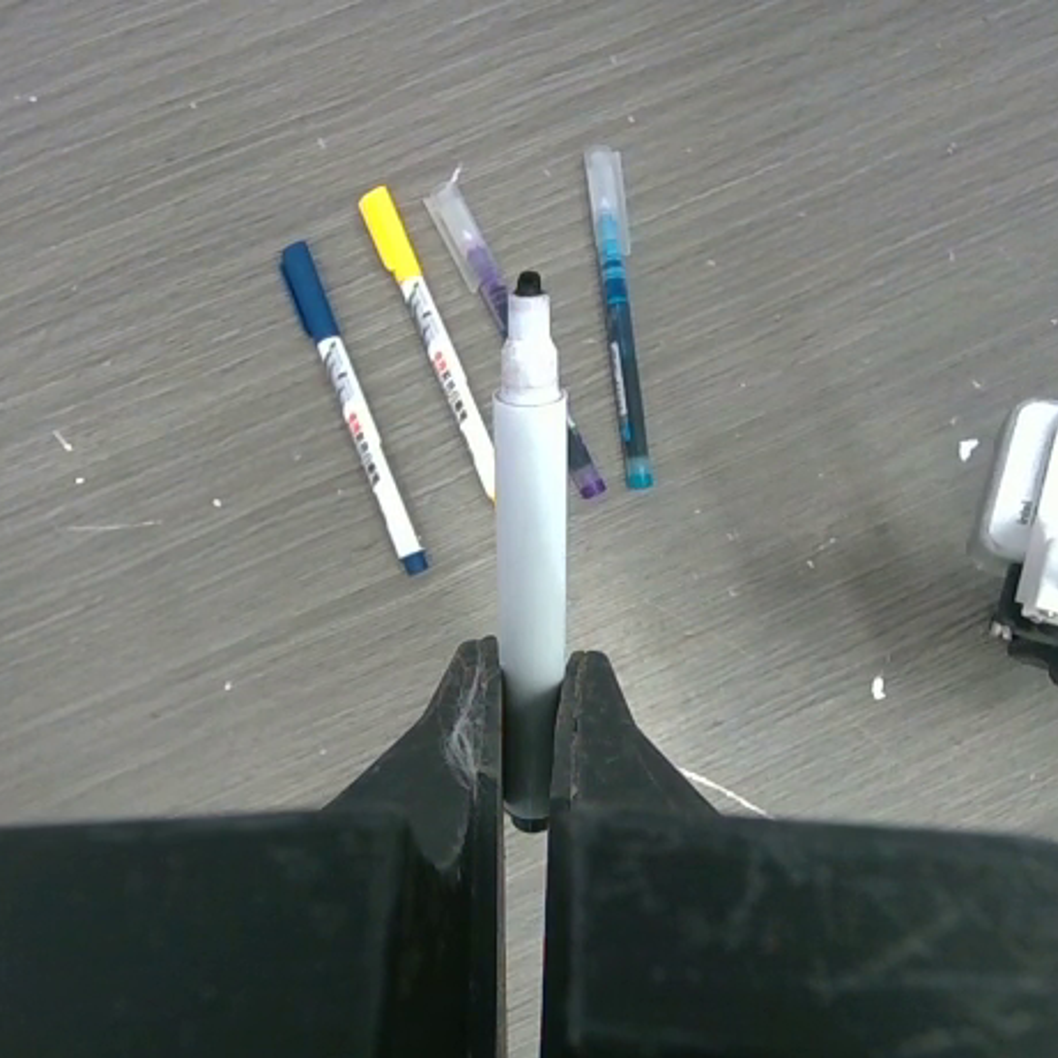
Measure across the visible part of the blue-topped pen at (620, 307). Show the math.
Physical size ~ 14.2 cm
Opposite edges: (601, 147), (643, 489)
Size in pixels = sqrt((643 - 601)**2 + (489 - 147)**2) = 345 px
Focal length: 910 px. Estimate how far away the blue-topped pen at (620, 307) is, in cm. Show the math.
Depth = focal length * physical size / size in pixels = 910 * 14.2 / 345 = 37.5 cm
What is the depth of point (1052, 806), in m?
0.36
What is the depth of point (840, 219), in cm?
37.7
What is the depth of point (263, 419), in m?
0.36
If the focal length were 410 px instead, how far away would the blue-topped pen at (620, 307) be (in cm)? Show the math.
Depth = focal length * physical size / size in pixels = 410 * 14.2 / 345 = 16.9 cm
